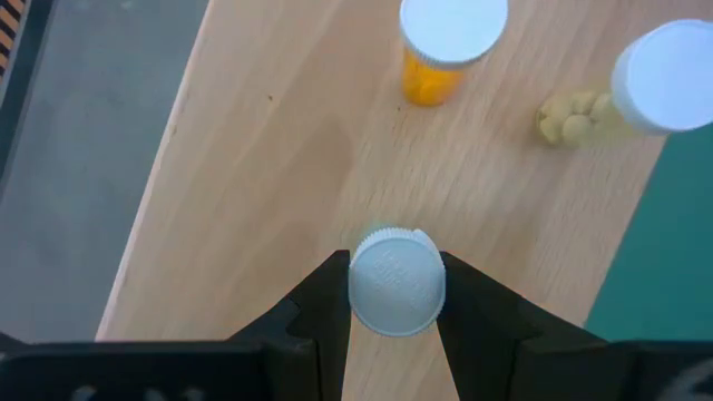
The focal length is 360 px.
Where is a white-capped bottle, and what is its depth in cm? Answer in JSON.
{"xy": [397, 282], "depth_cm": 9.1}
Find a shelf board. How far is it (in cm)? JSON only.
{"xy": [279, 201], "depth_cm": 17.5}
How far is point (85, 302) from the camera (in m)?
1.258
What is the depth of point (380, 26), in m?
0.165
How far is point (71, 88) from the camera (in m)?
1.217
